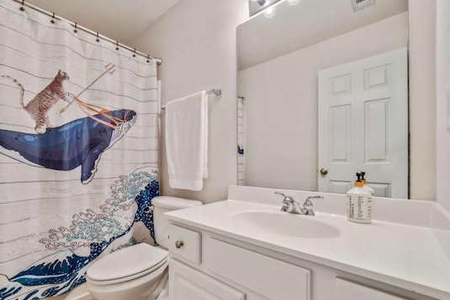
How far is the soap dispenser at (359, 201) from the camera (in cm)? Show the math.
Endpoints: (360, 172), (360, 223)
Actual span ~ 19.5 cm
Span in the image = 223 - 172 = 51 px
Focal length ~ 200 px
Distance = focal length * actual span / span in the image = 200 * 19.5 / 51 = 76.5 cm
